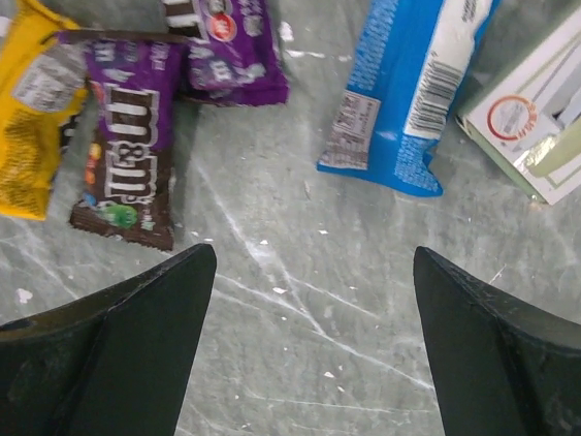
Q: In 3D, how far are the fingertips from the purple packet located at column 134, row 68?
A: About 4.9 inches
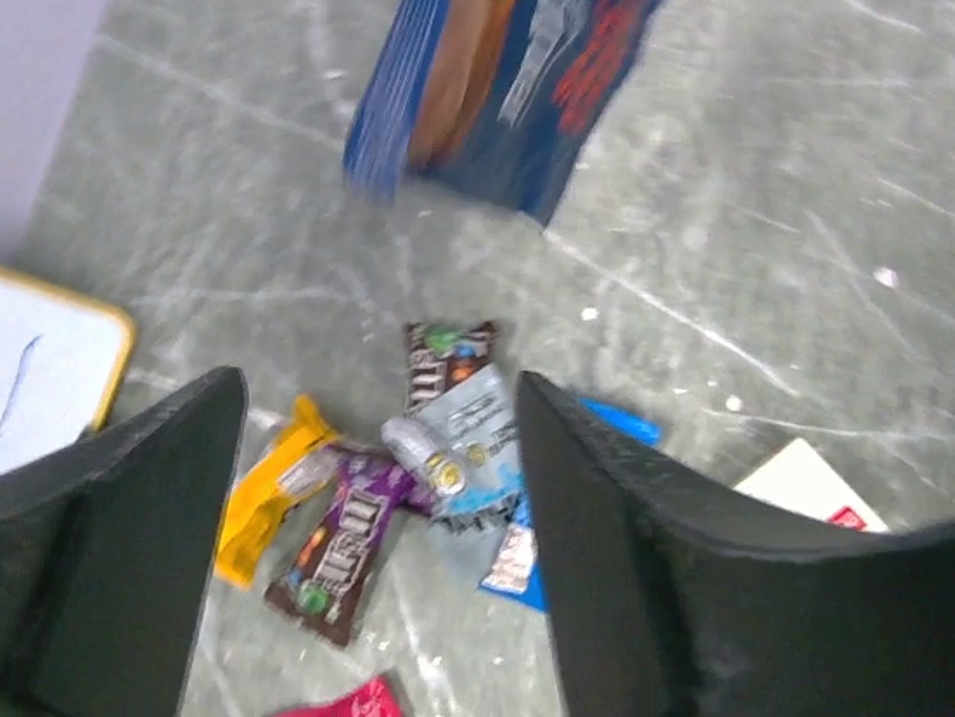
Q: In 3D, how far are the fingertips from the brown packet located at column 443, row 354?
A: About 10.4 inches
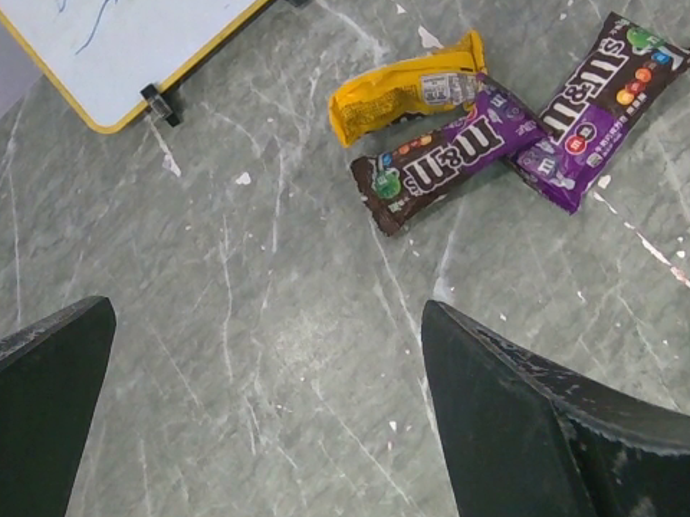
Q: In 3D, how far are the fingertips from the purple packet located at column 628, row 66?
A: About 11.8 inches
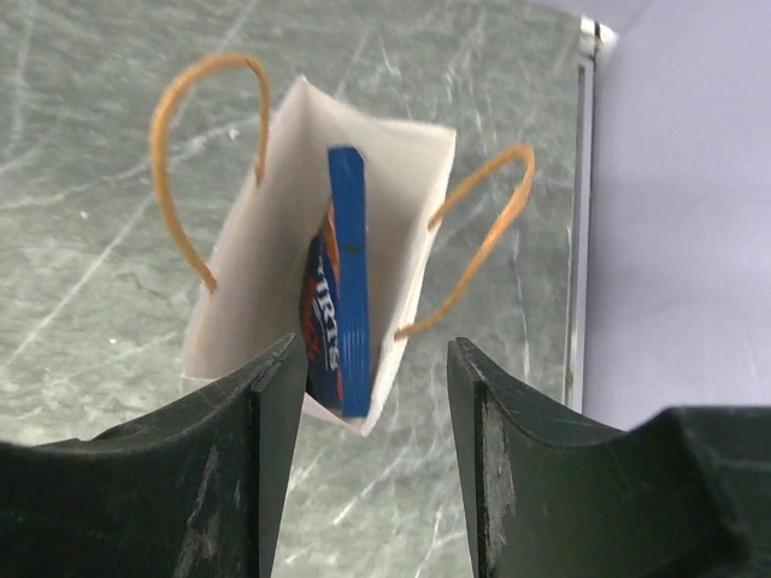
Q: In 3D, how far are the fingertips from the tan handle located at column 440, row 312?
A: About 10.9 inches
